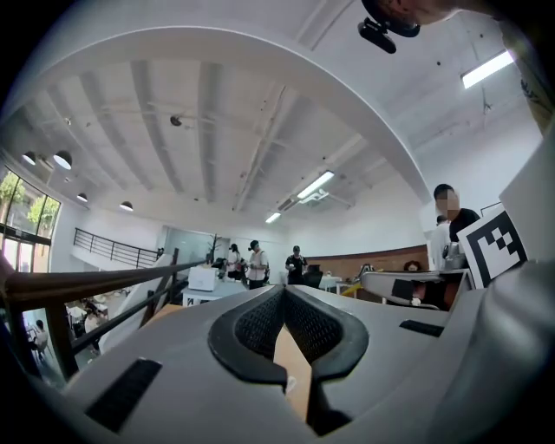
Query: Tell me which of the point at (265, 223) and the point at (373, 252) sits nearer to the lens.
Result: the point at (373, 252)
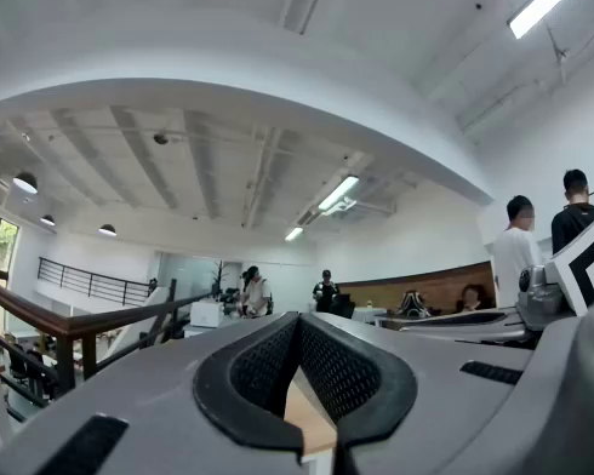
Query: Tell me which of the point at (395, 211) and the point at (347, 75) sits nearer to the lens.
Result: the point at (347, 75)
